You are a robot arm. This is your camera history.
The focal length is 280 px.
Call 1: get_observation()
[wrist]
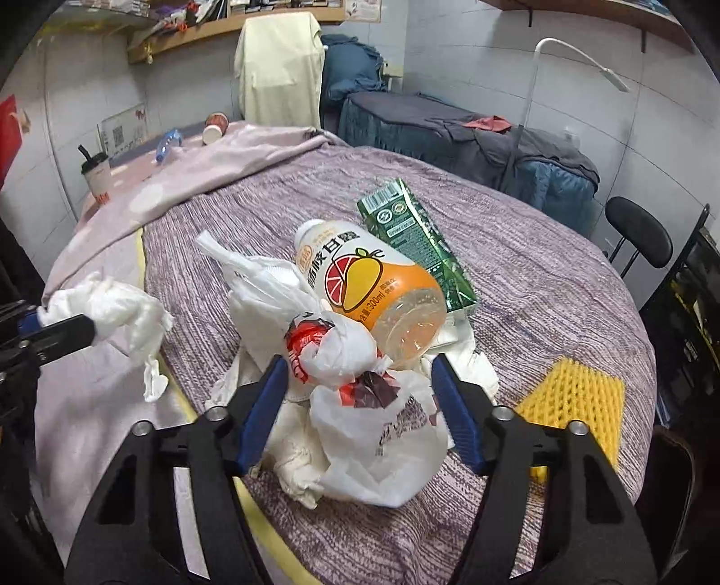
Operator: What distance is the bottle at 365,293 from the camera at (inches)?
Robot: 5.2 in
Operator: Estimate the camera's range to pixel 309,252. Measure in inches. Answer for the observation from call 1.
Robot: 7.1 in
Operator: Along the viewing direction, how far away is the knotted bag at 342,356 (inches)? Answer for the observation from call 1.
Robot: 4.1 in
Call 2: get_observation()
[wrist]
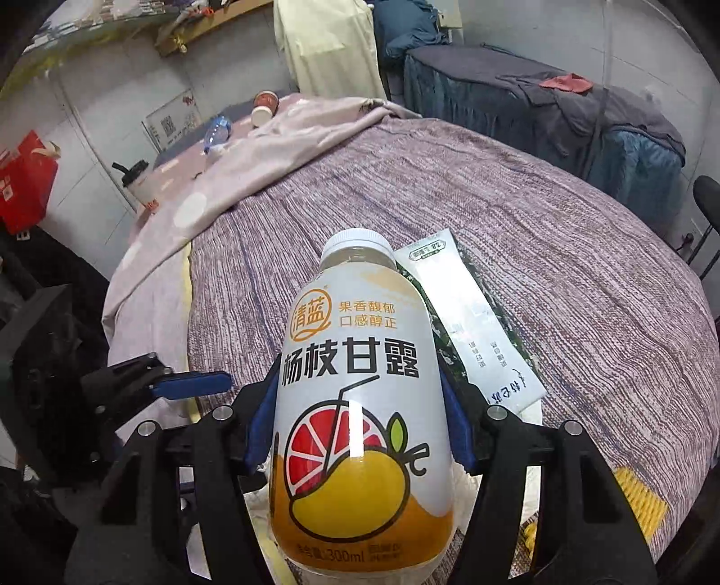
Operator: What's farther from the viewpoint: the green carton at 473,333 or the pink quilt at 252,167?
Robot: The pink quilt
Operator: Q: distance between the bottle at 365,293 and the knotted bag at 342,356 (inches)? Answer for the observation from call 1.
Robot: 1.5 in
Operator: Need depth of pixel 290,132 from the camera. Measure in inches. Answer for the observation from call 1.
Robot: 22.7 in
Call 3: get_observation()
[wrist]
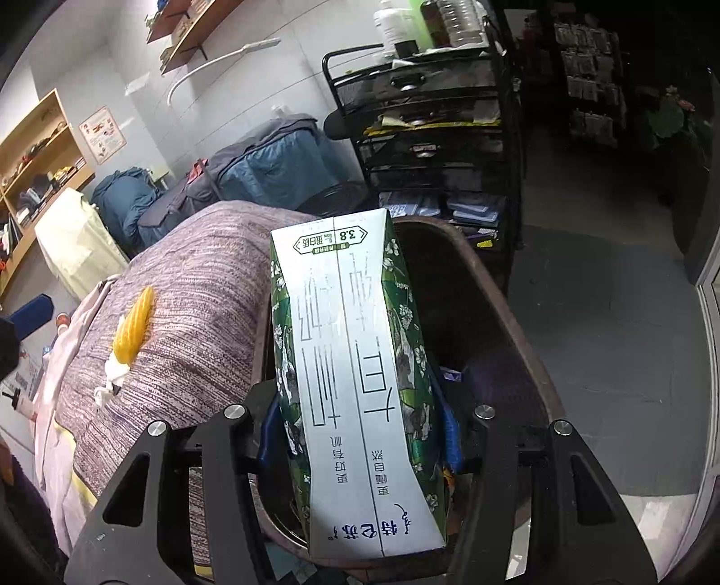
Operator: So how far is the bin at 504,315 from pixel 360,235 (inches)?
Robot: 5.5 in
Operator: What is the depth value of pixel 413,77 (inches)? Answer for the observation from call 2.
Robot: 49.4 in
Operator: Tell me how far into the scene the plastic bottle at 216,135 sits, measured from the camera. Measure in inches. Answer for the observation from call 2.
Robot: 25.3 in
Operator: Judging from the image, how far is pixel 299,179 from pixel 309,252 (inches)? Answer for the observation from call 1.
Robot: 11.7 in
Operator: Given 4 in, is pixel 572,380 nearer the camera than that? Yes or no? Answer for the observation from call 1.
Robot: No
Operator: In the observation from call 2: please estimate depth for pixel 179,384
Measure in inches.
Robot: 6.0 in
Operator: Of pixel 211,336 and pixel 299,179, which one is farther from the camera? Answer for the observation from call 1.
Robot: Pixel 299,179
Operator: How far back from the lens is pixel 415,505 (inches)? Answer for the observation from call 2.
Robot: 2.2 in
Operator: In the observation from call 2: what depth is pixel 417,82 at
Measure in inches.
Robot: 48.2 in
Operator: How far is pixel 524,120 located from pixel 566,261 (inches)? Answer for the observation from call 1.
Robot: 53.3 in
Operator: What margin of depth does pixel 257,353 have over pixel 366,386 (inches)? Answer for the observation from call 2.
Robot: 5.6 in
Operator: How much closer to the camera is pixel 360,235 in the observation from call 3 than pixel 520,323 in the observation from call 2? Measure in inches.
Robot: 3.3 in
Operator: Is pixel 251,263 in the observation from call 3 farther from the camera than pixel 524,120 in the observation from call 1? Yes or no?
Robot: No
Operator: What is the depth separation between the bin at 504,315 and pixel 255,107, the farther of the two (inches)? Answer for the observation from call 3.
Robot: 39.8 in
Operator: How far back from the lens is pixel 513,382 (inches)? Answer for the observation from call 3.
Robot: 6.9 in
